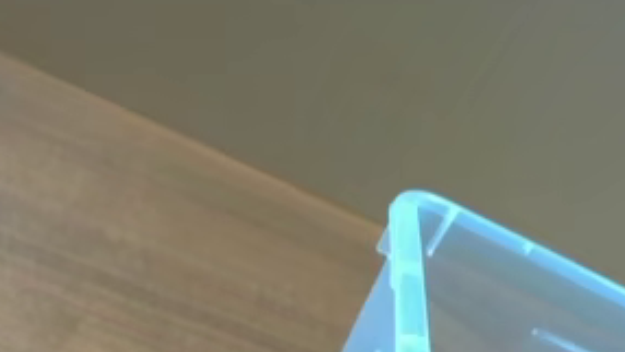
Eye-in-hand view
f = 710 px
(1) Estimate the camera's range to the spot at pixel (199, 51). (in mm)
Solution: The camera is 585 mm from the spot at pixel (199, 51).
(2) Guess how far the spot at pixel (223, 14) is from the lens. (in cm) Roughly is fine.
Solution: I'd say 57 cm.
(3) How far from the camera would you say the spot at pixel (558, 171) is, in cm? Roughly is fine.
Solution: Depth: 61 cm.
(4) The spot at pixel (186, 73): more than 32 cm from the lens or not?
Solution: Yes
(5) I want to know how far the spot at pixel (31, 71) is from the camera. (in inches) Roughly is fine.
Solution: Around 23 in.
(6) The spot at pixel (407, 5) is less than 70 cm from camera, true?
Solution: Yes
